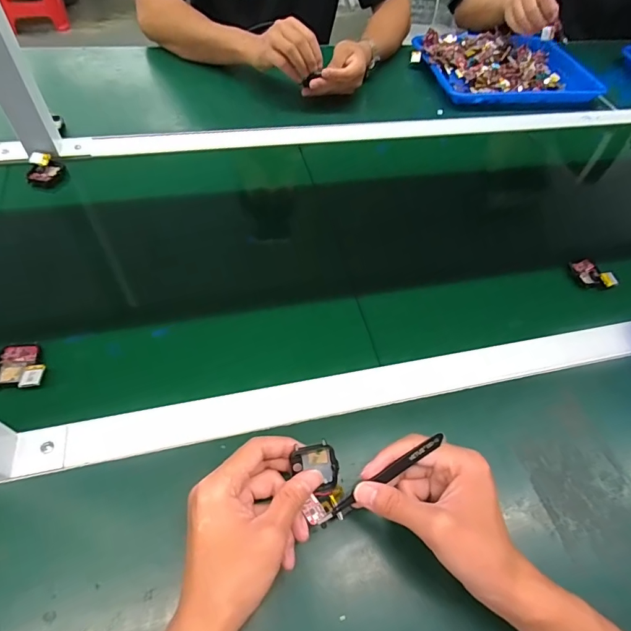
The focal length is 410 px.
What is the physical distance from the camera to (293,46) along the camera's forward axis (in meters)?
0.63

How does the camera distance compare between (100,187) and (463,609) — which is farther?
(100,187)

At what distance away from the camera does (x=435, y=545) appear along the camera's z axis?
28.6cm

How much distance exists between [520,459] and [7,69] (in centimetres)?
70.5

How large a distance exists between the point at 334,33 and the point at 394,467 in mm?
2388

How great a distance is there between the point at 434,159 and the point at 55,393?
116.4 cm

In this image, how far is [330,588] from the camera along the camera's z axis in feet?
1.07

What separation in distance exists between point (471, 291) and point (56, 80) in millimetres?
723

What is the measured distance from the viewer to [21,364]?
1.316 feet

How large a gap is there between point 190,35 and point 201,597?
0.83m

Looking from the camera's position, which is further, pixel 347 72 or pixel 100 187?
pixel 100 187

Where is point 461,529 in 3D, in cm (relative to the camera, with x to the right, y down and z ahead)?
(10.1, 14.9, 28.8)

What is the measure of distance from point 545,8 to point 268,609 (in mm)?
977

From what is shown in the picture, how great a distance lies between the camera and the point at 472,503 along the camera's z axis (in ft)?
0.98

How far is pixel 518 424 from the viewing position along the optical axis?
0.41 metres

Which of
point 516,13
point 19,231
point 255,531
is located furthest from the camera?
point 516,13

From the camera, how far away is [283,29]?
0.63 meters

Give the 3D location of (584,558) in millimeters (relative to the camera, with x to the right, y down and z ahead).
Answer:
(230, 208, 353)

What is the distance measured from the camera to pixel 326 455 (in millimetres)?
341

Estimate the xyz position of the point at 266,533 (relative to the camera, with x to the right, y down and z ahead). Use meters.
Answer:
(-0.033, 0.148, 0.282)

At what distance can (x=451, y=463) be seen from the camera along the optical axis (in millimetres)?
314

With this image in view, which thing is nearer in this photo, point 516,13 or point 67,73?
point 67,73

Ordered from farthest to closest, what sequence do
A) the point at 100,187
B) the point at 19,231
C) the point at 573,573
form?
the point at 100,187 → the point at 19,231 → the point at 573,573
